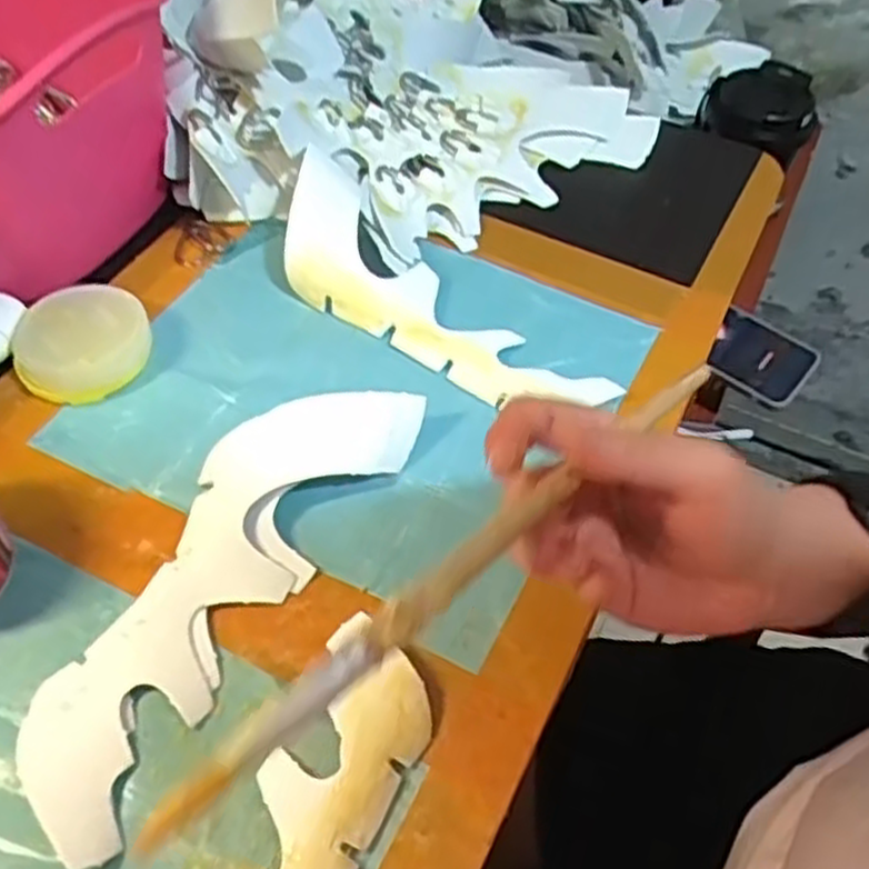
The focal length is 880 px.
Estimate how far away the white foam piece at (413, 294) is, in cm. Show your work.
Endpoints: (304, 152), (616, 398)
True size ≈ 22.7 cm
Apparent size = √((616 − 304)² + (398 − 152)²) = 397 px
Distance = focal length × true size ÷ apparent size = 880 × 22.7 ÷ 397 = 50.3 cm
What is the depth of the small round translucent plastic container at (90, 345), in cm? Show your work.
Endpoints: (10, 344), (152, 344)
True size ≈ 7.4 cm
Apparent size = 152 − 10 = 142 px
Distance = focal length × true size ÷ apparent size = 880 × 7.4 ÷ 142 = 45.9 cm
